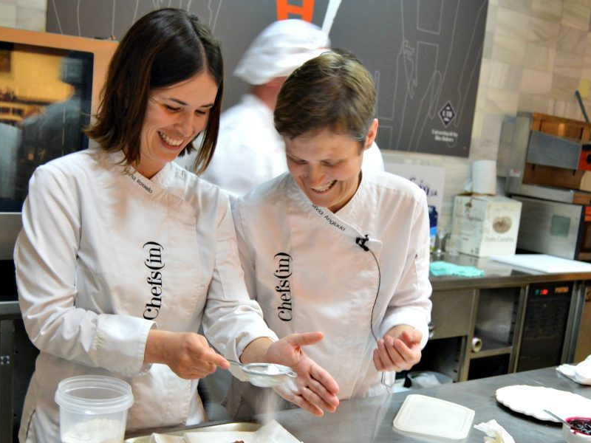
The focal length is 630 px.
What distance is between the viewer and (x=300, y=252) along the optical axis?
5.54ft

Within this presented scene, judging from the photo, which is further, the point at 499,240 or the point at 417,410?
the point at 499,240

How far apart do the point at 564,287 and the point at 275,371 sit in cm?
304

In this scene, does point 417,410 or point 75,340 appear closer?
point 75,340

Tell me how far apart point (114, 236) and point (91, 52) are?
3.30 feet

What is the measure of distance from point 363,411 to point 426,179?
2630mm

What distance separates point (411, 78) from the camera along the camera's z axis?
155 inches

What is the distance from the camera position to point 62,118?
7.08 feet

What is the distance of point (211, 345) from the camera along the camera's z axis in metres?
1.65

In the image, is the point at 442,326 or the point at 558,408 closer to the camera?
the point at 558,408

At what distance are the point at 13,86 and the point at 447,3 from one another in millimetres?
2866

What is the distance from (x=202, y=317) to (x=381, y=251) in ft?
1.69

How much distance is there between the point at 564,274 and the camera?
3753 millimetres

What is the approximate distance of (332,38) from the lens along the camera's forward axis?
11.6ft

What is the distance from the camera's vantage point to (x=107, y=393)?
4.21 feet

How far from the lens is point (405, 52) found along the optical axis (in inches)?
152

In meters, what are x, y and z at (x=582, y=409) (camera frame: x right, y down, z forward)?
(0.80, 0.52, 1.78)

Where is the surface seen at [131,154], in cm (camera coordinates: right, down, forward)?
(-37, -15, 144)

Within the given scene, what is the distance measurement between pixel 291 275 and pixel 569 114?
3967 millimetres

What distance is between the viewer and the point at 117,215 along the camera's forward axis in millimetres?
1427

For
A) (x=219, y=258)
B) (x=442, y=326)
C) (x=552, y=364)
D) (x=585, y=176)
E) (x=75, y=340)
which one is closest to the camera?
(x=75, y=340)

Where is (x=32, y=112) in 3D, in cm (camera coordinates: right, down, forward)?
(-88, -36, 209)

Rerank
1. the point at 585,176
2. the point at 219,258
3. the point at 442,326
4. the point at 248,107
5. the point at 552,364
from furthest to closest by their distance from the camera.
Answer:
the point at 585,176
the point at 552,364
the point at 442,326
the point at 248,107
the point at 219,258
